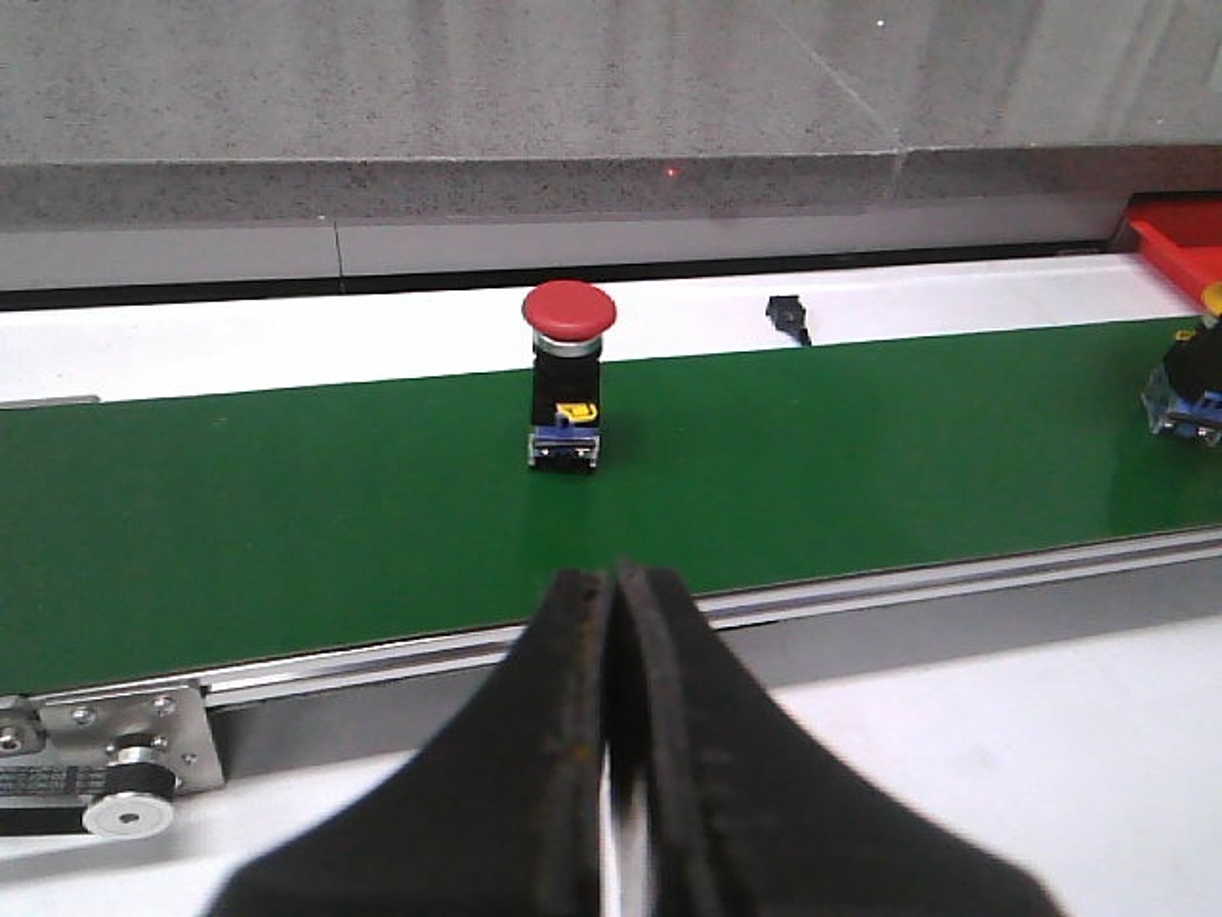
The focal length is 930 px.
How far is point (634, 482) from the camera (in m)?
0.404
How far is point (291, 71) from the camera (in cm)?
63.7
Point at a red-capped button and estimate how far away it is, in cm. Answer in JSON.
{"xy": [566, 310], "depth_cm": 35.9}
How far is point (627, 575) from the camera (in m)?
0.117
